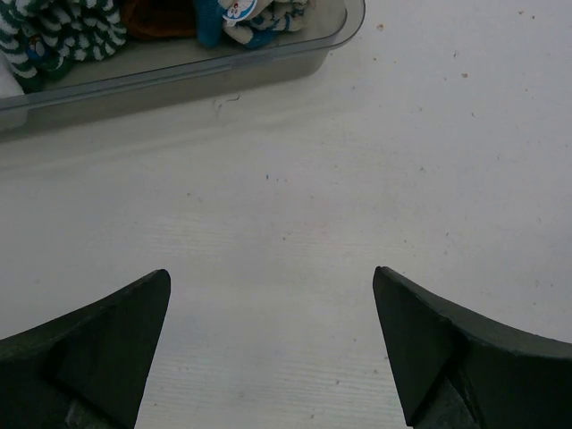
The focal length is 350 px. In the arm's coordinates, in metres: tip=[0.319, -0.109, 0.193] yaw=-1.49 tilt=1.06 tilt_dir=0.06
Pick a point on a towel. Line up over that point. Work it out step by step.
Towel: at (273, 17)
Where the gripper would land: (271, 284)
Error right in the picture ≈ -0.002 m
Error up in the picture ≈ 0.258 m
Picture right, in the arm's axes = (cos(yaw), sin(yaw)) = (cos(-1.49), sin(-1.49)) = (0.081, -0.997)
Picture up, in the arm's axes = (-sin(yaw), cos(yaw)) = (0.997, 0.081)
Move = error right × picture right + error up × picture up = -0.002 × (0.081, -0.997) + 0.258 × (0.997, 0.081) = (0.257, 0.023) m
Target = tip + move = (0.319, -0.109) + (0.257, 0.023) = (0.576, -0.086) m
Length of the move = √(0.257² + 0.023²) = 0.258 m
Lined up to begin with (within 0.02 m)? 0.258 ≥ 0.02, so no
